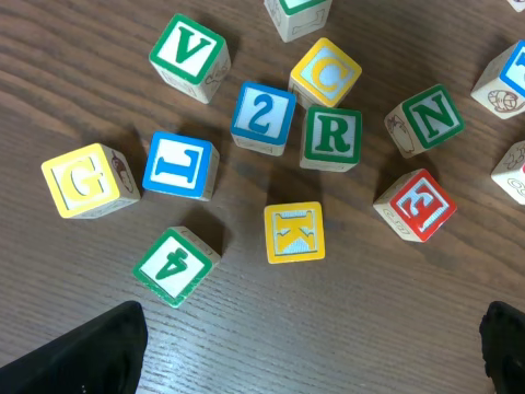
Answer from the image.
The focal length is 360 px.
[request] What's the distance to the yellow block at pixel (292, 219) from the camera position? (Unit: centimetres)
[reply] approximately 18.5 cm
[request] How far to the side of the end effector does the yellow block at pixel (292, 219) lie? (Unit: centimetres)
[reply] 0.9 cm to the left
